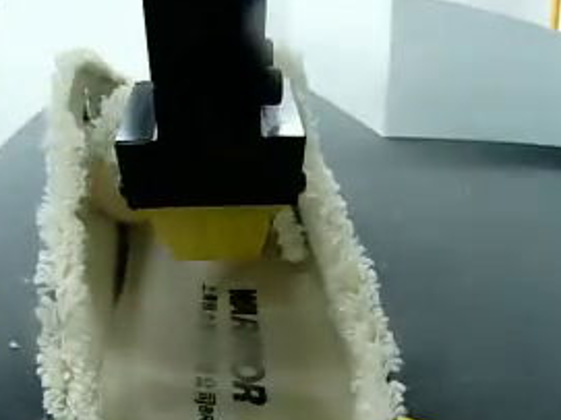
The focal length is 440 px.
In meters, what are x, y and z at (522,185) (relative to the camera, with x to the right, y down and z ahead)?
(0.201, -0.027, 0.324)

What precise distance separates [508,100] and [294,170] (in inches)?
17.38

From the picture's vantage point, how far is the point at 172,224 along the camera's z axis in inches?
3.32

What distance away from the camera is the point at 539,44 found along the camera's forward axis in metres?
0.390

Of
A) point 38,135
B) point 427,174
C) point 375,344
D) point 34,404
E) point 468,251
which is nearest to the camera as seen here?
point 375,344

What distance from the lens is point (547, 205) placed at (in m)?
0.290

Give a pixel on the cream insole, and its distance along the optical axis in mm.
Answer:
[230,404], 98 mm

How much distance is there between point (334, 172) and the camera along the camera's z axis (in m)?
0.318

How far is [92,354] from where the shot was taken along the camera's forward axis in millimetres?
80

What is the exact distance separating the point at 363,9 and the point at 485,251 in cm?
29.8

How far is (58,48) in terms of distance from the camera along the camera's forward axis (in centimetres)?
130.0

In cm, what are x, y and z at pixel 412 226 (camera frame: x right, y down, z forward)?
(7.7, 0.8, 24.7)

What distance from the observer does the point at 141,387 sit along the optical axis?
0.098 metres

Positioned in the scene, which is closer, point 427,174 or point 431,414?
point 431,414

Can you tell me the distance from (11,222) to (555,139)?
55.6cm

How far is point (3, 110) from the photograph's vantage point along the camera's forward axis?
1325 mm

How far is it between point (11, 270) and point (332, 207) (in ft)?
0.567

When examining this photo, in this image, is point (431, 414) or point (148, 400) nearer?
point (148, 400)
